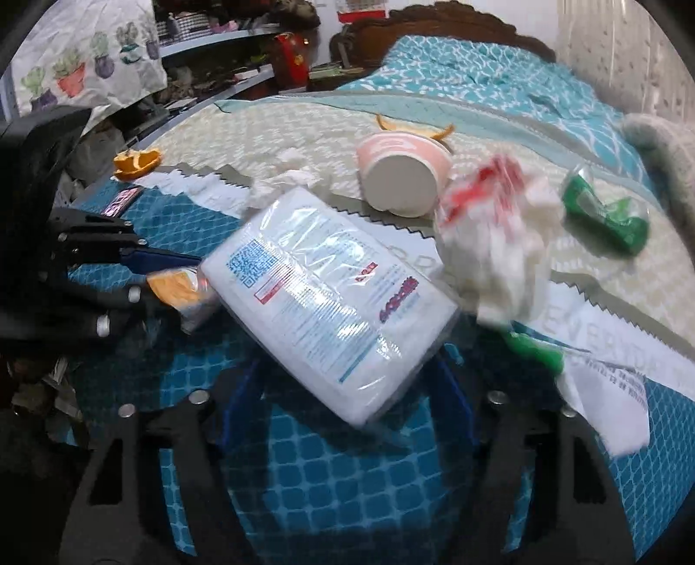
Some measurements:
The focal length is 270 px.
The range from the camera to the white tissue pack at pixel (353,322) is 8.8 cm.
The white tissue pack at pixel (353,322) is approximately 5.6 cm in width.
